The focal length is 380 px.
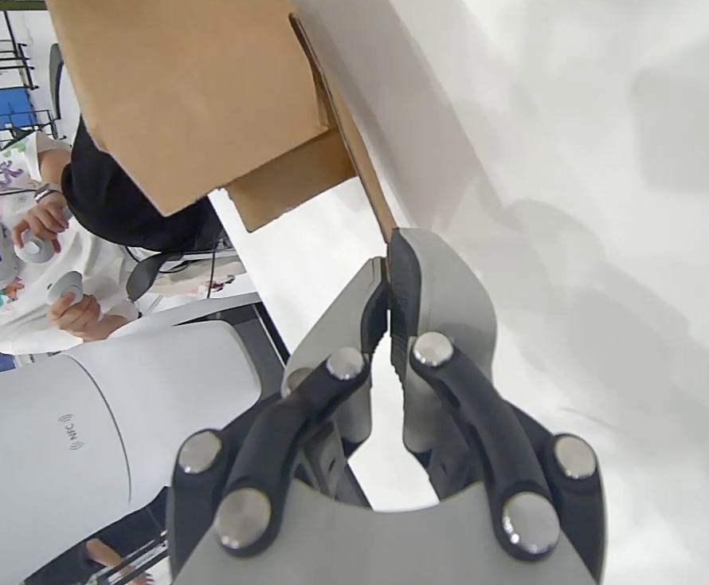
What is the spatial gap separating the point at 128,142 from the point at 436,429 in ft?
0.44

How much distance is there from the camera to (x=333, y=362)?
8.4 cm

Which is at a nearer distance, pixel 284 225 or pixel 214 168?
pixel 214 168

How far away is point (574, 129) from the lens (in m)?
0.10

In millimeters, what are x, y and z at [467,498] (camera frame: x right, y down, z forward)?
(19, 34, 64)

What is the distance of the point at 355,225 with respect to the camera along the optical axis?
227 millimetres

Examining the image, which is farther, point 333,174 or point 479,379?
point 333,174

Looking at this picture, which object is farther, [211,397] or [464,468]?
[211,397]

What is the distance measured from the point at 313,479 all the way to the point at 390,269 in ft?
0.20

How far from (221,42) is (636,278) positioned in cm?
15.8

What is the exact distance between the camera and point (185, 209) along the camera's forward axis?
2.442 ft

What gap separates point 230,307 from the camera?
670mm

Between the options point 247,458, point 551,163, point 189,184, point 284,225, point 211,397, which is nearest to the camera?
point 247,458

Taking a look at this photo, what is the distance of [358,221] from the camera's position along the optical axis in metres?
0.22

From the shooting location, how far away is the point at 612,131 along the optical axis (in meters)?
0.10

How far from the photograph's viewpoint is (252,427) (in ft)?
0.25

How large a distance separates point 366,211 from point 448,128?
0.255 feet

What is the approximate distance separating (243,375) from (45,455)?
22.9 cm

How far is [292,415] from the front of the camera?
0.251 feet

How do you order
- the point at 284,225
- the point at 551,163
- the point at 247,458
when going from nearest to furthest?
the point at 247,458 → the point at 551,163 → the point at 284,225

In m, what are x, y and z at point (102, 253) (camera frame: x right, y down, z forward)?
(-0.558, -0.090, 0.889)

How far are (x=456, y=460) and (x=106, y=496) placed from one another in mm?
507

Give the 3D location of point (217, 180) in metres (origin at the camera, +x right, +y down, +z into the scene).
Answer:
(-0.048, -0.040, 0.137)
